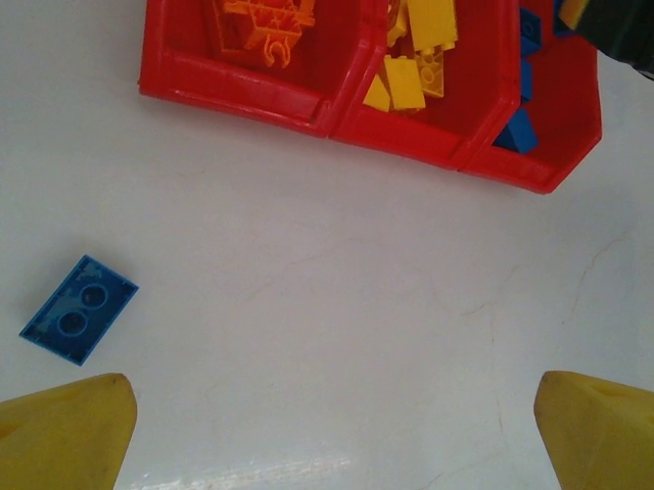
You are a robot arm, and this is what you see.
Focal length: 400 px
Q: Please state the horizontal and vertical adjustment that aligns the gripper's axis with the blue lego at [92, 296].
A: Left: 4.9 inches; down: 1.7 inches.
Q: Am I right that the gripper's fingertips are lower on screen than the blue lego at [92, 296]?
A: Yes.
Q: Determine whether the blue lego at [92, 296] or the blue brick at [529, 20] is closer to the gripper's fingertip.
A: The blue lego.
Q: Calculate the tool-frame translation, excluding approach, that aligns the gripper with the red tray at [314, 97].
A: Left: 0.4 inches; up: 1.8 inches.
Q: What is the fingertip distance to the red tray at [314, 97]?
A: 8.0 inches.
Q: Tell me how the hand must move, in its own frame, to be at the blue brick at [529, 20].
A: Right: 7.4 inches; up: 3.9 inches; forward: 14.4 inches.
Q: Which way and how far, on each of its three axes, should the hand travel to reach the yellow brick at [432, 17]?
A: Right: 2.9 inches; up: 3.8 inches; forward: 10.7 inches.
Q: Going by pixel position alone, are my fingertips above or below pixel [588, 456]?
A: Above.
